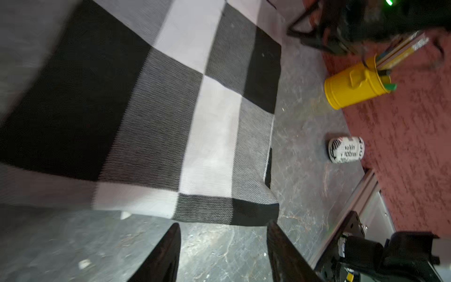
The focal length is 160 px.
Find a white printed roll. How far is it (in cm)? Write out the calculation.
Pixel: (345, 150)
Opposite edges: (345, 136), (346, 162)
Apparent span = √((346 − 345)² + (162 − 136)²) = 26 px
Actual span ≈ 6.1 cm
Depth = focal length × actual span ÷ apparent span = 160 × 6.1 ÷ 26 = 37.5 cm
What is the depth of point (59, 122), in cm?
16.0
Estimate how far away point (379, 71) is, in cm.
36.0
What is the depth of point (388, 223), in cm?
50.9
